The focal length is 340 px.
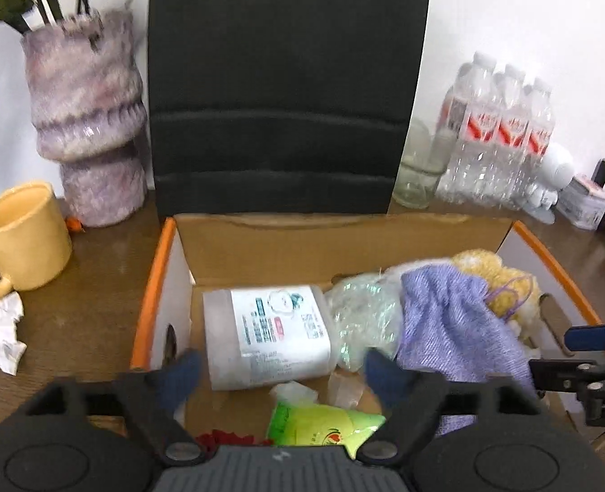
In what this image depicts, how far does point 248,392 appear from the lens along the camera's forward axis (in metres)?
0.209

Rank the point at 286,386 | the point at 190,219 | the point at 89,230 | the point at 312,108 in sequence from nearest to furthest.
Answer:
the point at 286,386 < the point at 190,219 < the point at 312,108 < the point at 89,230

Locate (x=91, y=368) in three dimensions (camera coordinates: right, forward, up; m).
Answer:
(-0.159, 0.204, -0.090)

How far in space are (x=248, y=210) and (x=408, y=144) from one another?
238mm

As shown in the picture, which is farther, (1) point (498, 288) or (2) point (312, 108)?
(2) point (312, 108)

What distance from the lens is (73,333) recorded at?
8.90 inches

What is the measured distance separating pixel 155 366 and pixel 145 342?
0.017 m

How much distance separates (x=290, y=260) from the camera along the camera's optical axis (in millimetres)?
283

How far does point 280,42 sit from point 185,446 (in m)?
0.302

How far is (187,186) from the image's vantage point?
1.064 feet

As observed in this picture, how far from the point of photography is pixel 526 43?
0.360m

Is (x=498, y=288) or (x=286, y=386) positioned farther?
(x=498, y=288)

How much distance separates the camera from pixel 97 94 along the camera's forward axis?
25.3cm

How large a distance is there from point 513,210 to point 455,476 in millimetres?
562

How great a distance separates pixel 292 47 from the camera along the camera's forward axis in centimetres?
26.4

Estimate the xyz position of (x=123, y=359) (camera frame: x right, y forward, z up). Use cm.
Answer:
(-13.4, 21.6, -8.4)

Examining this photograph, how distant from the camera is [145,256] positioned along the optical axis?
0.310 meters

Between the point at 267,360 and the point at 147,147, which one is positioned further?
the point at 147,147

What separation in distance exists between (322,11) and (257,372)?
11.57 inches

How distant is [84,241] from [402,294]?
331 mm

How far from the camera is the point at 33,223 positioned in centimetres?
23.4

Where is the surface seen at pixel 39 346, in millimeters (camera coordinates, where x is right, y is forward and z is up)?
(-221, 209, -80)

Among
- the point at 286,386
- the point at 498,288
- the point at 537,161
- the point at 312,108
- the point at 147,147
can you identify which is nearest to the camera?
the point at 286,386
